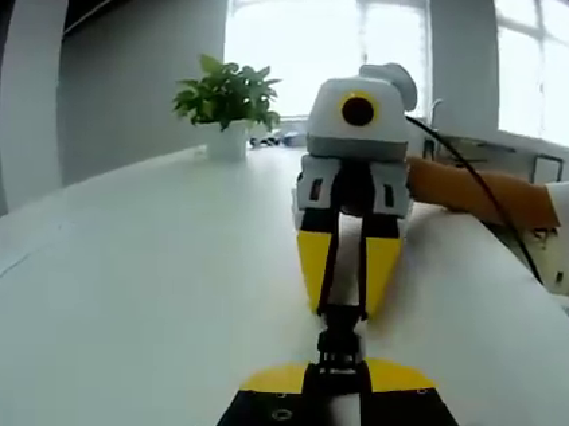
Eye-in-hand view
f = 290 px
Work out how far the spot at pixel (402, 39) is from the camera's viewpoint. 1.89 meters
Work out how far the potted green plant located at (228, 101) is from the camera's viewpoint. 0.84 meters
Work out how far the white table located at (86, 296) is from the camera's viewpoint. 0.19 meters
Work out how far the small black plastic buckle located at (339, 339) is from the camera's viewpoint. 0.12 meters
Work out how far the spot at pixel (145, 90) is from the camera's viewpoint. 2.40 meters
Work out how far the spot at pixel (125, 126) is from the camera's viewpoint. 2.57 meters
